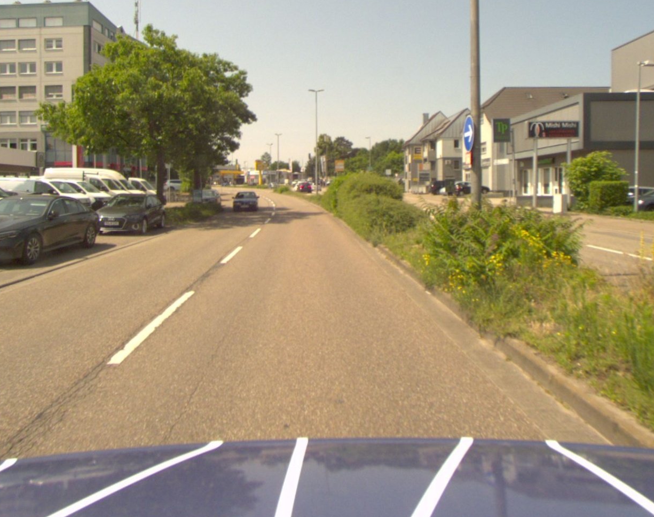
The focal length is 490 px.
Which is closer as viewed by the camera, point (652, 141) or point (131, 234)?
point (131, 234)

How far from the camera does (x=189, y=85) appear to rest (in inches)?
797

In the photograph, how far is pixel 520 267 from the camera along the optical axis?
5899mm

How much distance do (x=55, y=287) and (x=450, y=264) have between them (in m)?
7.04

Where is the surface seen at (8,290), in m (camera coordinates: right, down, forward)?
(-5.66, 0.55, 8.45)

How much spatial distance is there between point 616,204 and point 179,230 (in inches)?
783

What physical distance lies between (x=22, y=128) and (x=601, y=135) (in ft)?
199

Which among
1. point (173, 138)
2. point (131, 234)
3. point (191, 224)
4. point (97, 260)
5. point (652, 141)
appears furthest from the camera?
point (652, 141)

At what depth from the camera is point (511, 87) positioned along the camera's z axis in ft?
183

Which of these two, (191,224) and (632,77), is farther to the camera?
(632,77)

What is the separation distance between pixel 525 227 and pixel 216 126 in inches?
1016

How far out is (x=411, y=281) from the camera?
27.7 ft

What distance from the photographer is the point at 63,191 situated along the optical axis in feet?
74.7

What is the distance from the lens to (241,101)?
77.9ft

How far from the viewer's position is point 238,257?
12.1m

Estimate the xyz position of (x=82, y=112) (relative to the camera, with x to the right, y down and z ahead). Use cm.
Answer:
(-977, -579, 1822)

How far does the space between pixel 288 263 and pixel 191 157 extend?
20388 mm

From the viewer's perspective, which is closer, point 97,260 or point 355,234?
point 97,260

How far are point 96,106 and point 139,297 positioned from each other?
13699 mm

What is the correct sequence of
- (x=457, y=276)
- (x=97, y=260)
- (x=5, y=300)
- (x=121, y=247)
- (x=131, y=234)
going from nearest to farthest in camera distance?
(x=457, y=276), (x=5, y=300), (x=97, y=260), (x=121, y=247), (x=131, y=234)

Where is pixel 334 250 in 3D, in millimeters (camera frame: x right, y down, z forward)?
(145, -270, 13256)

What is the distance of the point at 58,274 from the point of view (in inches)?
397

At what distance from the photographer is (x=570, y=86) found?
5599 cm
